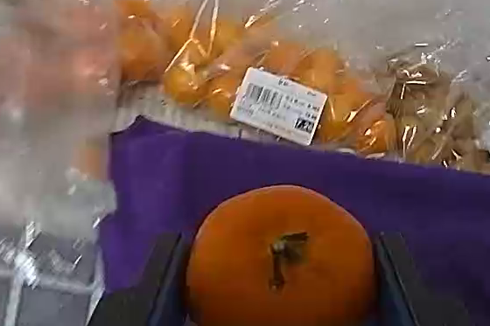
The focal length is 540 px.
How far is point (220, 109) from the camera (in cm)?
36.0
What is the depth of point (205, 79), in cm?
35.8
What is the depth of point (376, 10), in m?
0.39
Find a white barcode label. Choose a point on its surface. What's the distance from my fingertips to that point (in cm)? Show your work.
Where the fingertips would meet: pixel (278, 248), depth: about 13.1 cm
White barcode label: pixel (276, 104), depth: about 35.7 cm
Ahead = object depth - fingertip depth = 35.7 - 13.1 = 22.6 cm
Right of the fingertips: about -0.2 cm
Down from the fingertips: about -3.8 cm
Total distance = sqrt(ahead^2 + right^2 + down^2) = sqrt(22.6^2 + (-0.2)^2 + (-3.8)^2) = 22.9 cm
